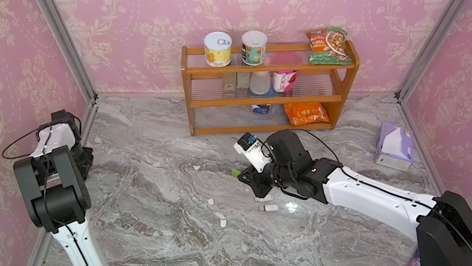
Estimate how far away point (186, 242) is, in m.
0.88
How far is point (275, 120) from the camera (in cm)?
115.0
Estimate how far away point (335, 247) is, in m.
0.88
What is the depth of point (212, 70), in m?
0.88
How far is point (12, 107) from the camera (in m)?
0.83
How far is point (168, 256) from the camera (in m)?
0.86
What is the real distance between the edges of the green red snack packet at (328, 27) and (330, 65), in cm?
12.2
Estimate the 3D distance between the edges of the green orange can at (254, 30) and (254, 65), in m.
0.10
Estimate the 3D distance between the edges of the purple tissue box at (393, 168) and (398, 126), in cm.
13.7
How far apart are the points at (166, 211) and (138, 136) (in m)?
0.30
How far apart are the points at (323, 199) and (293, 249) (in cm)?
30.9
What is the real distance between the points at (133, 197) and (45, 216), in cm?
40.5
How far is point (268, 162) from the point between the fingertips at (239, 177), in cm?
11.2
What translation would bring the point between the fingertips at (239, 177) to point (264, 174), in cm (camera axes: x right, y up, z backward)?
5.6, 2.2, 9.9
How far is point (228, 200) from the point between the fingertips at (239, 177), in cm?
13.8
